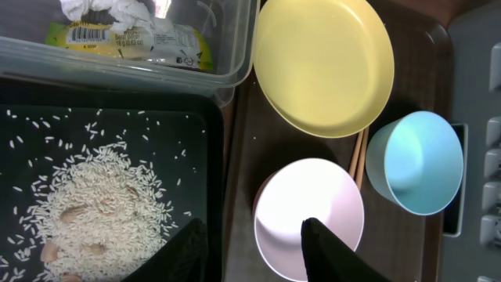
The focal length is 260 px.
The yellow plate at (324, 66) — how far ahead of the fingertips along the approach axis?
24.7 centimetres
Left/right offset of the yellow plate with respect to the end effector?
right: 8.8 centimetres
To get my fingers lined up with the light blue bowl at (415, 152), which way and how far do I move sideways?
right: 21.6 centimetres
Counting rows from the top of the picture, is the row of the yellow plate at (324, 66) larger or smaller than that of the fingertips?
smaller
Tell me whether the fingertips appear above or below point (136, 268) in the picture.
above
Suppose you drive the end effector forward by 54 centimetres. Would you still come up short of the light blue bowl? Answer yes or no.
no
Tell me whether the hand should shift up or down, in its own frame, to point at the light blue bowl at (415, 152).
down
